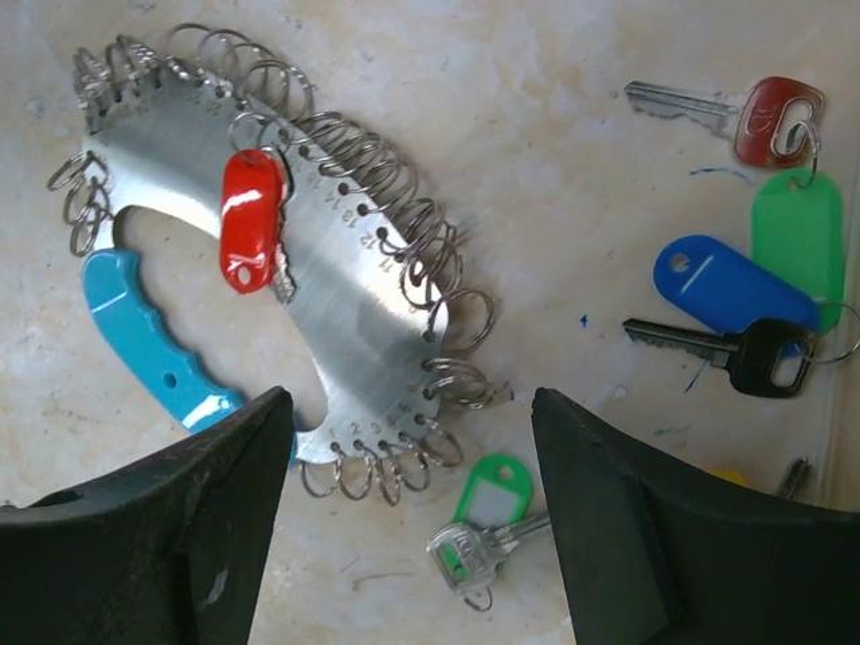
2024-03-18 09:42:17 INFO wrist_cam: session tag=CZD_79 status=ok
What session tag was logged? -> The logged session tag is CZD_79.
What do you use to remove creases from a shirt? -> An iron or a steamer
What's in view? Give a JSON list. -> ["metal key holder with rings and a blue grip", "keys", "red tag", "blue tag", "green tags", "dark gripper fingers"]
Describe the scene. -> A curved metal key holder with many wire rings and a blue grip lies on a pale, mottled surface. Several keys with coloured plastic tags are scattered around it, and one key with a red tag rests on the holder. Two dark gripper fingers reach in from the bottom edge.
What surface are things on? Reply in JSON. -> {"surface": "pale, mottled beige surface with some blue marks"}
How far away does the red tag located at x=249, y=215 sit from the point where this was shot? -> 0.177 m
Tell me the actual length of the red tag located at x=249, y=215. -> 0.048 m
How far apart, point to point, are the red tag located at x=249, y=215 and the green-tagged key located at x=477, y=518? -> 0.131 m
